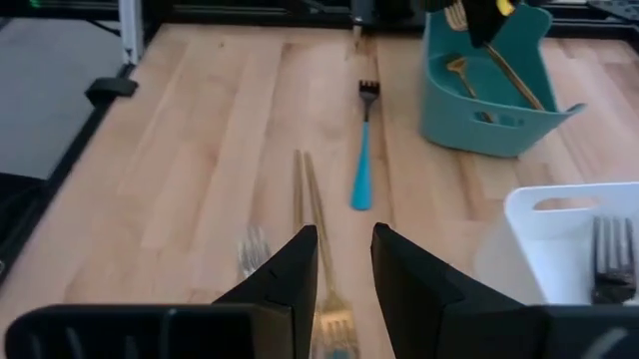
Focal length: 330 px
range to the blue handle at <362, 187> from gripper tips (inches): 8.7
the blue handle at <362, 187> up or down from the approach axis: down
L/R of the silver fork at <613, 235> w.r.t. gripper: right
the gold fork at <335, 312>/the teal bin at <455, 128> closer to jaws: gold fork
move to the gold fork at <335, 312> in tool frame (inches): right 0.1; down 5.2; forward 4.2
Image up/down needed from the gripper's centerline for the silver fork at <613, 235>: down
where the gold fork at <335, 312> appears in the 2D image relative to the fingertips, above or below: below
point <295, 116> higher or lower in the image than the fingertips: higher
